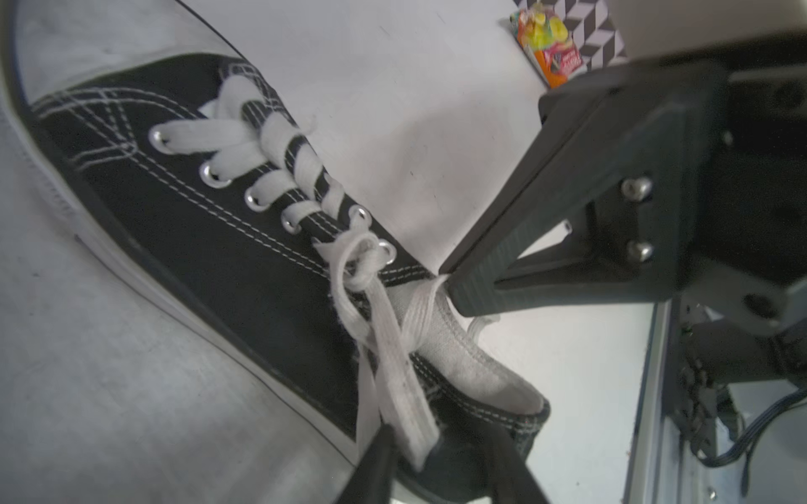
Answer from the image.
Along the approach axis, how far is the colourful candy bag seen at 542,34 ahead of the jaws? Tell me briefly.
Answer: The colourful candy bag seen at 542,34: 37.4 centimeters.
How far should you strafe to line up with the shoe seen at 180,174? Tell me briefly.
Answer: 8.6 centimeters to the left.
What advance is still needed to bring the fingertips level with the shoe seen at 180,174? Tell me briefly.
Answer: Roughly 4.1 centimeters ahead of the tips.
Horizontally speaking, is the colourful candy bag seen at 542,34 right of the tool tip?
Answer: yes
Tell me whether the hand should shift up or down, as the wrist camera sees it, to point at the shoe seen at 180,174. Tell me briefly.
Answer: Shift up.
